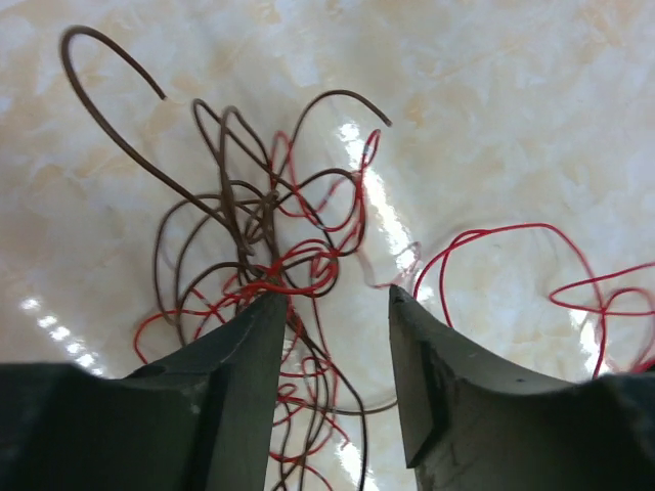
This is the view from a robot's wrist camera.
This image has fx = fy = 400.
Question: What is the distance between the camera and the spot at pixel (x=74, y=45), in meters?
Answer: Around 0.149 meters

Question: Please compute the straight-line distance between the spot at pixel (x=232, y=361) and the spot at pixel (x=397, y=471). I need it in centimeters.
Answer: Around 17.4 centimeters

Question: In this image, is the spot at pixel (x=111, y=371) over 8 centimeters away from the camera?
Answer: Yes

